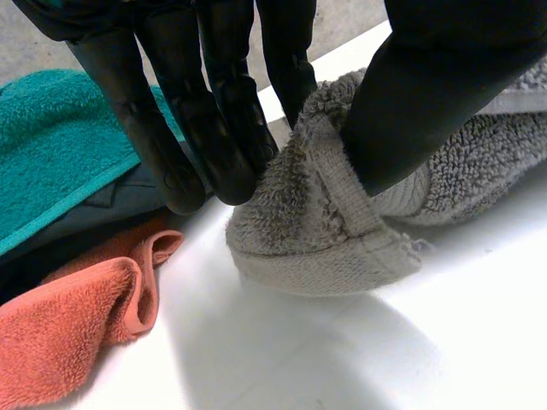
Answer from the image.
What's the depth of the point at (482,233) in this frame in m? Its depth is about 0.152 m.
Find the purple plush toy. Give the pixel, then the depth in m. There isn't a purple plush toy in this view.
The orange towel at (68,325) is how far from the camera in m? I'd estimate 0.171 m.
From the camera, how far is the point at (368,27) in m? About 0.751 m from the camera.
